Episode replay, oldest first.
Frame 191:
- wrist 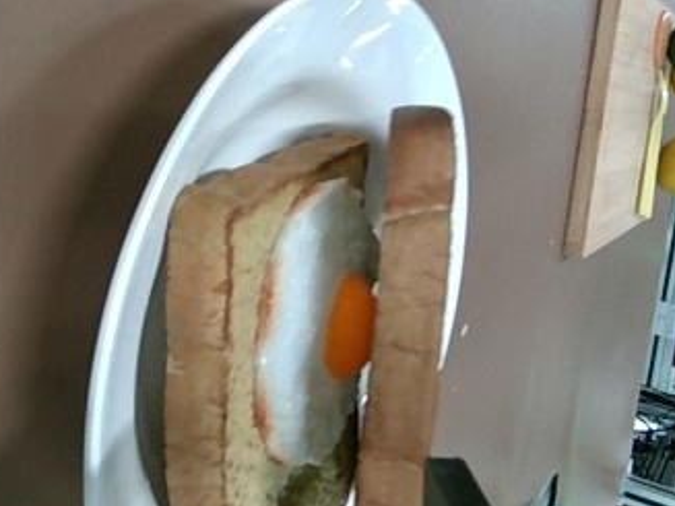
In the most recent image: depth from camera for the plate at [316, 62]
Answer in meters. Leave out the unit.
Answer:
0.245
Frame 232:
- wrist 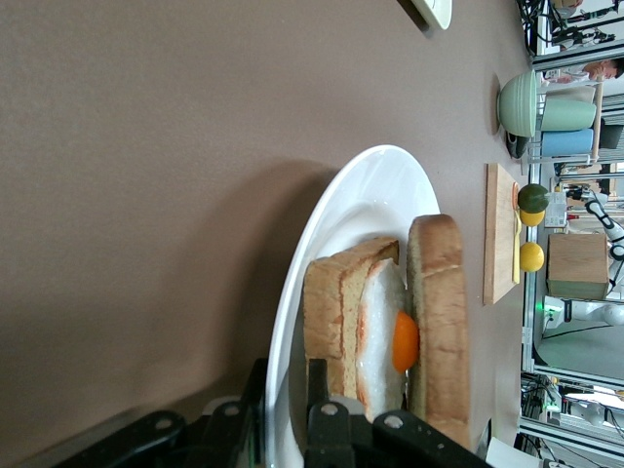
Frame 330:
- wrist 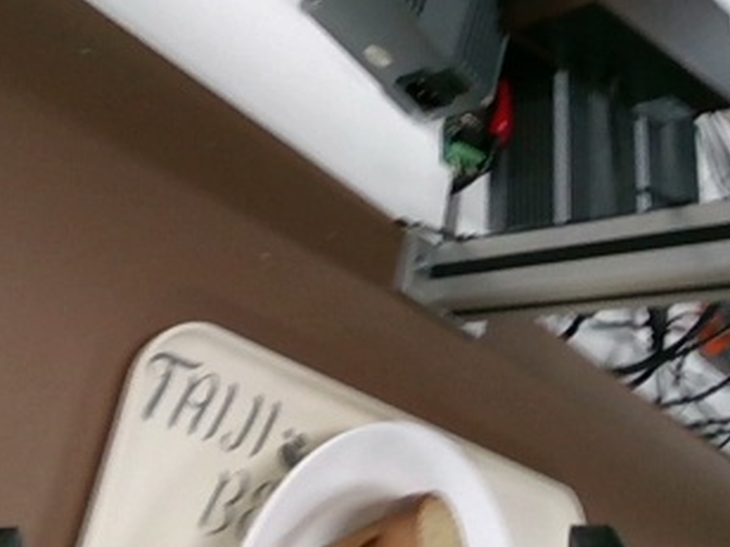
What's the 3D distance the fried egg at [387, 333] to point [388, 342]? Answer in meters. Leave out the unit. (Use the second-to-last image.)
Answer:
0.005
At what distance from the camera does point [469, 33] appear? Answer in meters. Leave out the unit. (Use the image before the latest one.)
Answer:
0.499
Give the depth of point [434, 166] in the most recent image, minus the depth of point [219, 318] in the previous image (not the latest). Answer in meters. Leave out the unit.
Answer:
0.450
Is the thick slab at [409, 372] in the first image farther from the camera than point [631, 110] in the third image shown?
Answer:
no
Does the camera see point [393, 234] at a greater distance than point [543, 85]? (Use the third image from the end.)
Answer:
no
